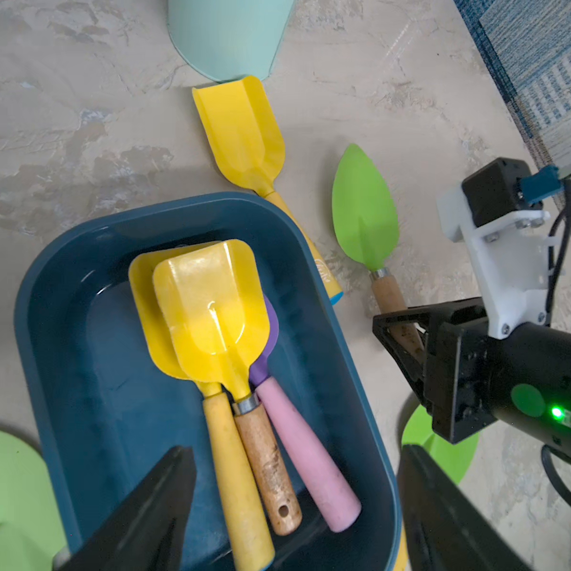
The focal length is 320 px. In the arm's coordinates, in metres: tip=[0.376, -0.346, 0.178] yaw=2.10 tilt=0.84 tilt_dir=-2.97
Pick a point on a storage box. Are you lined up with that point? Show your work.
Storage box: pixel (92, 348)
Spot straight below the gripper: (226, 420)
Gap right in the picture ≈ -0.088 m
Gap up in the picture ≈ 0.043 m
Picture right, in the arm's axes = (cos(yaw), sin(yaw)) = (cos(2.10), sin(2.10)) = (-0.505, 0.863)
Picture up, in the arm's axes = (-sin(yaw), cos(yaw)) = (-0.863, -0.505)
Move = gap right · picture right + gap up · picture up = -0.088 · (-0.505, 0.863) + 0.043 · (-0.863, -0.505) = (0.007, -0.098) m
New position = tip + move = (0.376, -0.346) + (0.007, -0.098) = (0.383, -0.444) m
Length of the move = √(0.007² + (-0.098)²) = 0.098 m
Lined up (within 0.02 m)? 0.098 ≥ 0.02, so no
